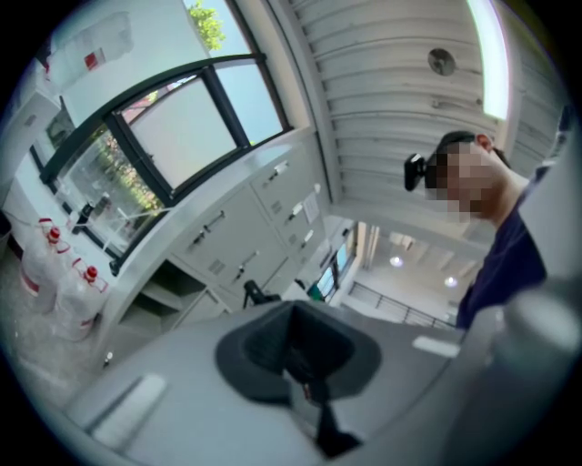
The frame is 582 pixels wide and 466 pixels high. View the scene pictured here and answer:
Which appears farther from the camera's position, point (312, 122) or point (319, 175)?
point (319, 175)

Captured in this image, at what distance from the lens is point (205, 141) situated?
0.931 m

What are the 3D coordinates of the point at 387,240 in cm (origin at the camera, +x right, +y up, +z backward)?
(368.2, -29.2, -463.0)

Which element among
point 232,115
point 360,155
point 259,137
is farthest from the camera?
point 360,155

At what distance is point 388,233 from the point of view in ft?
14.457

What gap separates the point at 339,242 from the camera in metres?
3.071

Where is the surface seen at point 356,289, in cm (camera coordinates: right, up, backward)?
(286.0, -253.0, -552.7)

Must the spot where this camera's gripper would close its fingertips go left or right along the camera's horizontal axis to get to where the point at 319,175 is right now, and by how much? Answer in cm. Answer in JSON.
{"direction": "right", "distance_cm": 36.6}

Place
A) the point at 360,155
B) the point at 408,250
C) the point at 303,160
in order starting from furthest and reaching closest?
the point at 408,250, the point at 360,155, the point at 303,160

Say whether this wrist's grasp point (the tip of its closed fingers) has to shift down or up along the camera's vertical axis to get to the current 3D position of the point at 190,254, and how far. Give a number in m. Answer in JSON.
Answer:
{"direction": "down", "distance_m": 0.033}

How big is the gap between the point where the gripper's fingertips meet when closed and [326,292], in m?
5.027

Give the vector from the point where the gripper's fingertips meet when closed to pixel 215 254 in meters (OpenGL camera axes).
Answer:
(-0.348, -0.042, -0.457)

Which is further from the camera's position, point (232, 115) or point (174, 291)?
point (232, 115)

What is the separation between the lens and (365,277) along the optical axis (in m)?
5.503

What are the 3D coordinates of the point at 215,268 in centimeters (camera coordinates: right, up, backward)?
(-35.6, -16.7, -58.0)

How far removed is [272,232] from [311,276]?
5.627ft

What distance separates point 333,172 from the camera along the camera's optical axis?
1.702 m

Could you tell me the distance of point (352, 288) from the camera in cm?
561.1

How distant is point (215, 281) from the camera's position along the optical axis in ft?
1.963

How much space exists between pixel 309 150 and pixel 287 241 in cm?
117.9

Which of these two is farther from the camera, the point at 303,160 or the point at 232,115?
the point at 232,115

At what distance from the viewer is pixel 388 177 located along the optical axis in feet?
4.644

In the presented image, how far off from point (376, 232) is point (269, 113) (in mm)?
4730

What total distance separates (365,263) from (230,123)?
21.755 feet

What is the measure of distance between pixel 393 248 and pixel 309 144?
17.343ft

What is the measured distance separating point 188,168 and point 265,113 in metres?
0.992

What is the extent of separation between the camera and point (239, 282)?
70.8cm
